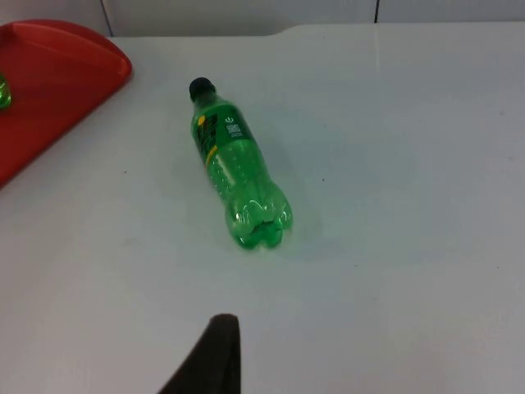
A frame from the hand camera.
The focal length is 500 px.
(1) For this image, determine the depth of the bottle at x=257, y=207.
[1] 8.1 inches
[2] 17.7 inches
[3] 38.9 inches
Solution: [2] 17.7 inches
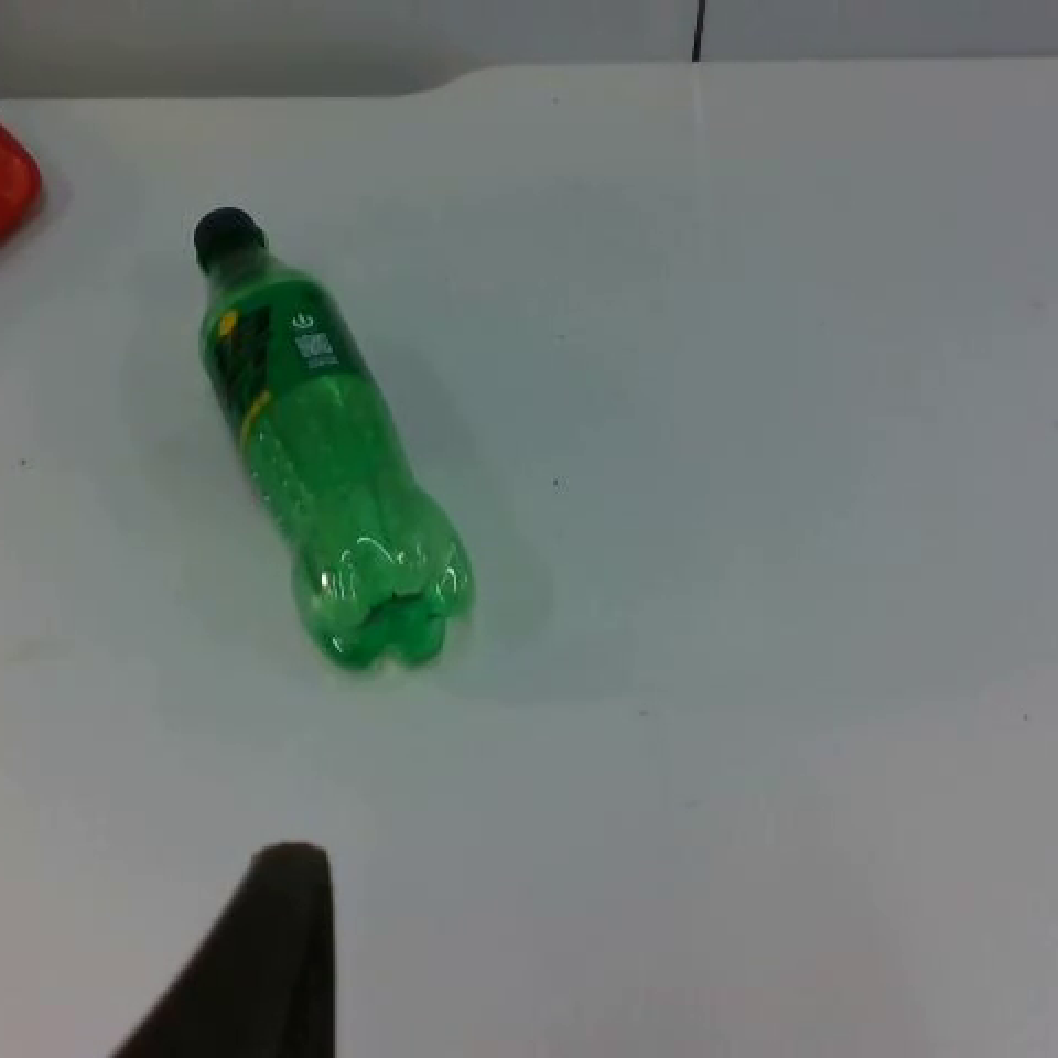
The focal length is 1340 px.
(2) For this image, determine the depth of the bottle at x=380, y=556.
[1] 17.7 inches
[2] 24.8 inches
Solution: [1] 17.7 inches
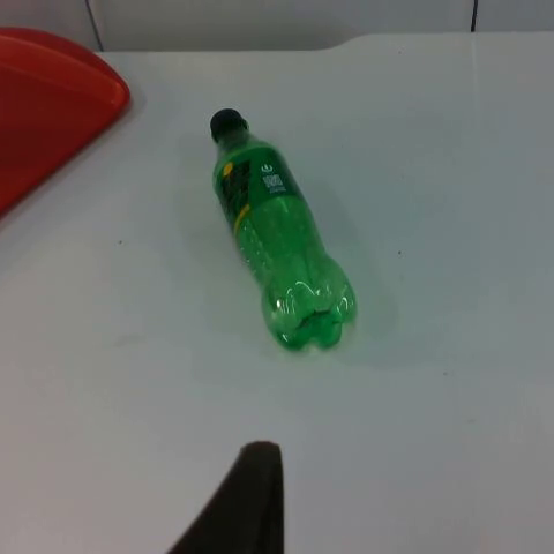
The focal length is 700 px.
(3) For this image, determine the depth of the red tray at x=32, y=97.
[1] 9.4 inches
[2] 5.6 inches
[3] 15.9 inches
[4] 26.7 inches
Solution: [4] 26.7 inches
